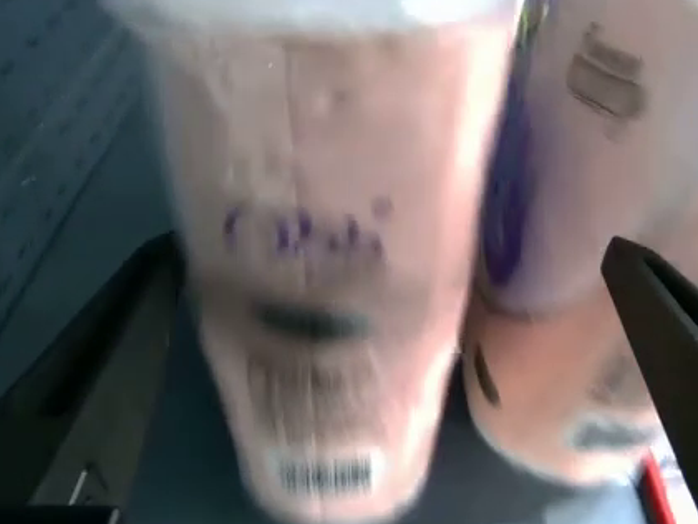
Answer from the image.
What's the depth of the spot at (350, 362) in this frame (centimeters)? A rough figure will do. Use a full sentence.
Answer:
The estimated depth of the spot at (350, 362) from the camera is 12cm.
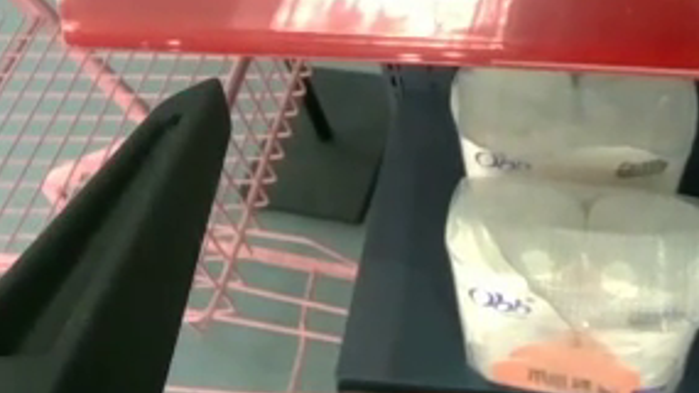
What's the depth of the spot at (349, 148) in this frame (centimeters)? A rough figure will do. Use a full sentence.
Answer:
The estimated depth of the spot at (349, 148) from the camera is 131cm.
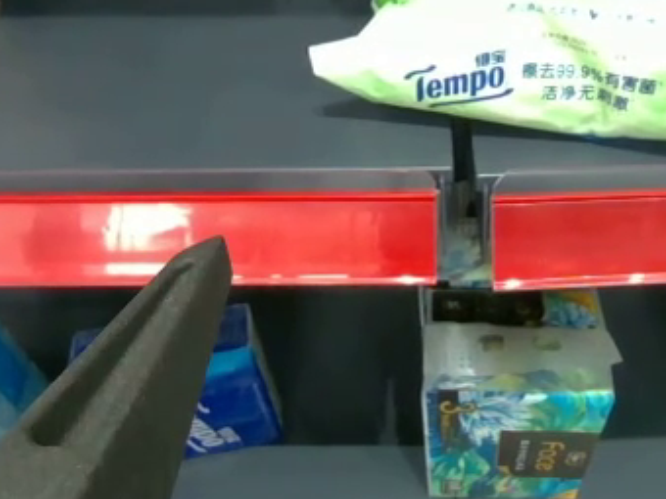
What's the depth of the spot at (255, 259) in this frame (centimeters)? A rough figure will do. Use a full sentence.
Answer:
The estimated depth of the spot at (255, 259) from the camera is 27cm.
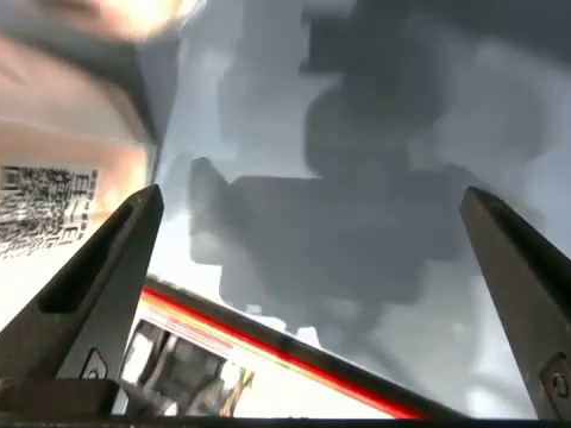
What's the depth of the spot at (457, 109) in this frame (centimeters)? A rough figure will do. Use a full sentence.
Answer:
The estimated depth of the spot at (457, 109) from the camera is 15cm.
